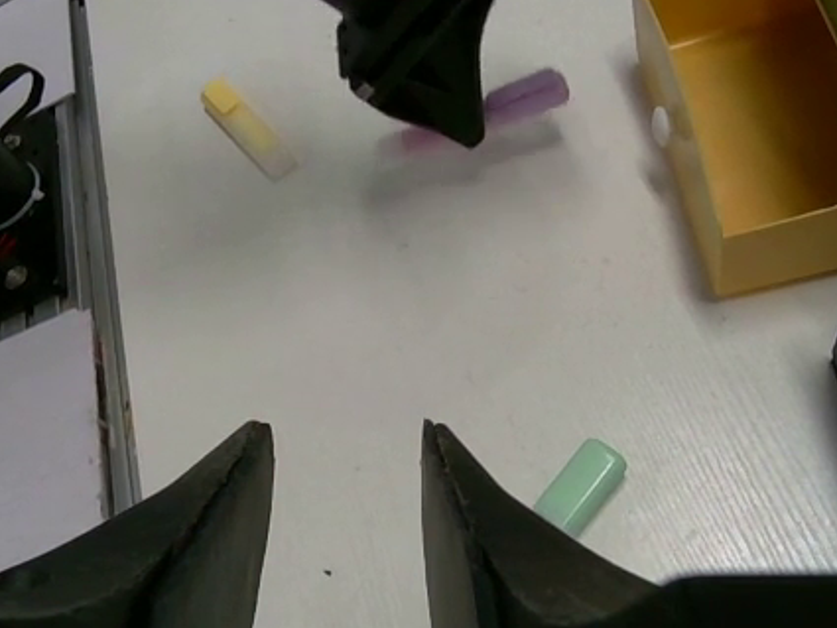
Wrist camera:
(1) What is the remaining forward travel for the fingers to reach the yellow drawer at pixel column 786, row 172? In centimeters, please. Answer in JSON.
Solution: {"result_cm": 26.1}
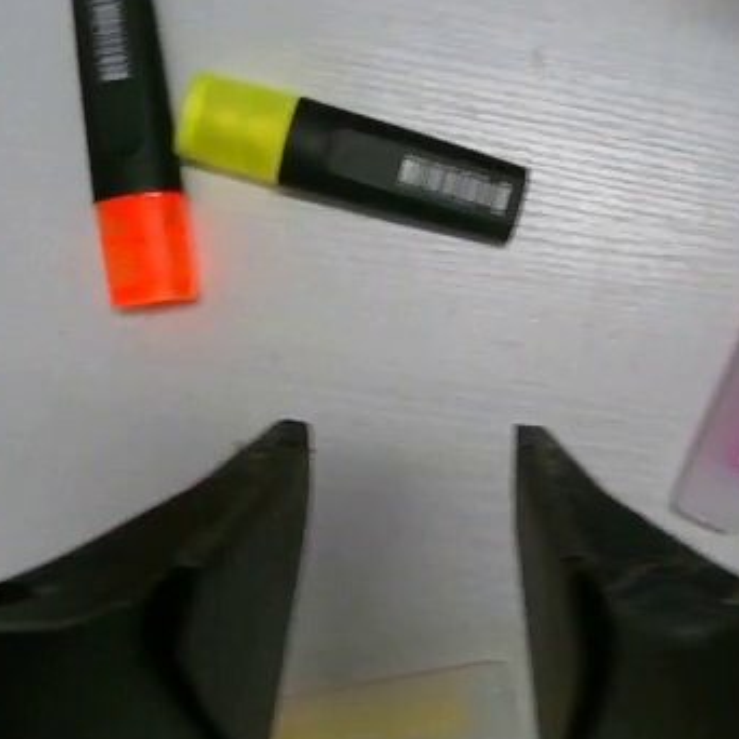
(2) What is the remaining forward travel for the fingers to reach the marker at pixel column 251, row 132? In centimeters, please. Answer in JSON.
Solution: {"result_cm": 12.5}
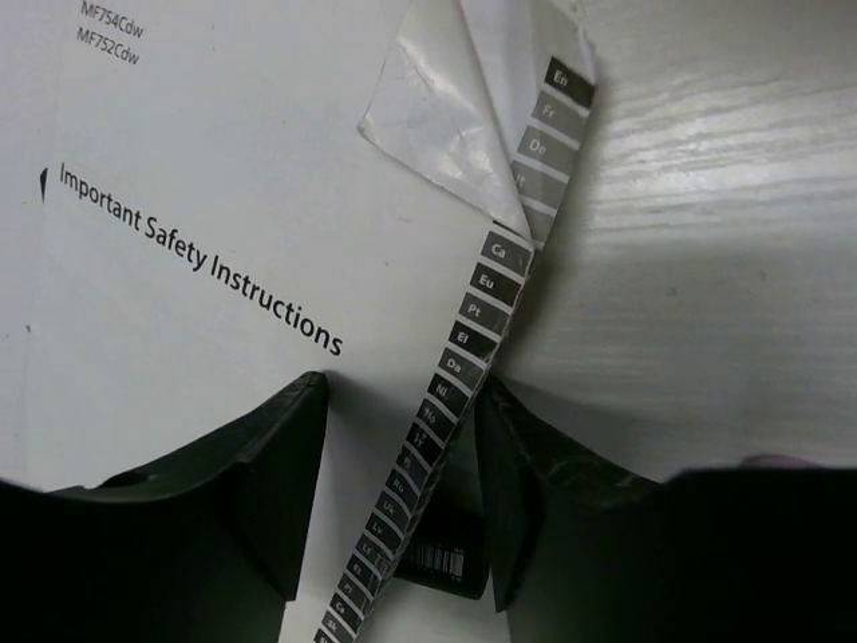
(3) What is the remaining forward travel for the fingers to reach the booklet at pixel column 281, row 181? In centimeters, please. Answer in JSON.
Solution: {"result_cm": 5.4}
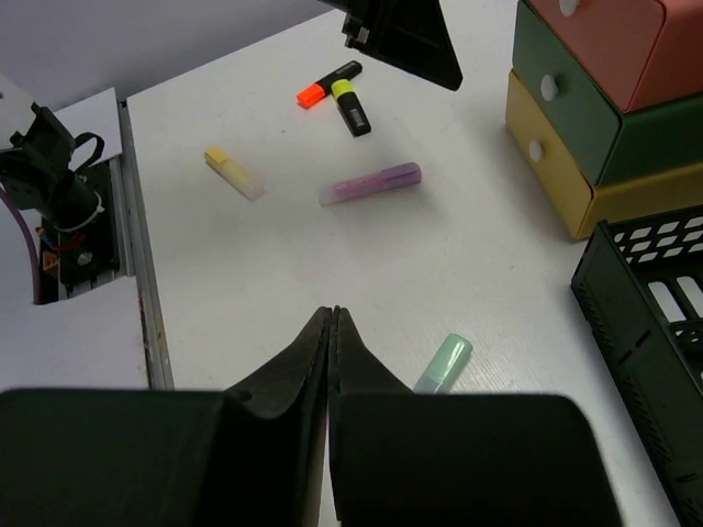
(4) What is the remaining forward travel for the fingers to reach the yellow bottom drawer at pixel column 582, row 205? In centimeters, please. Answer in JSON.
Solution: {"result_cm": 19.8}
